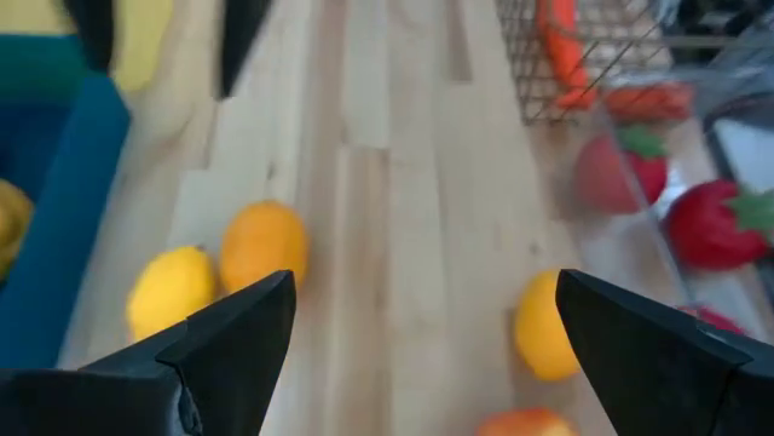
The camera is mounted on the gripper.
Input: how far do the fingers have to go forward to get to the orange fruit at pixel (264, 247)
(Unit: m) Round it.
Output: approx. 0.14 m
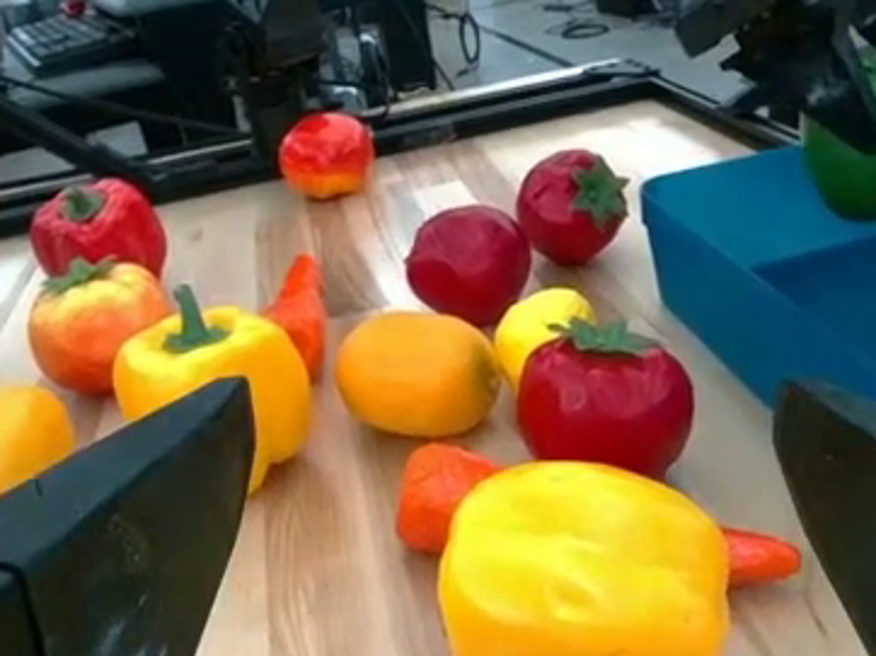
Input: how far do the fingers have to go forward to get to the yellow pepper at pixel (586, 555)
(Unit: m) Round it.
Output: approx. 0.07 m
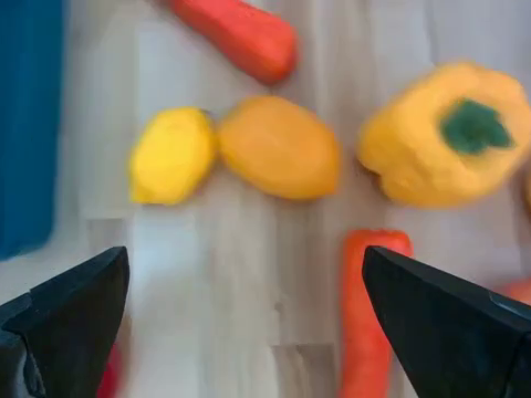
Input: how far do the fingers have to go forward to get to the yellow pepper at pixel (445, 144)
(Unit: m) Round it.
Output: approx. 0.08 m
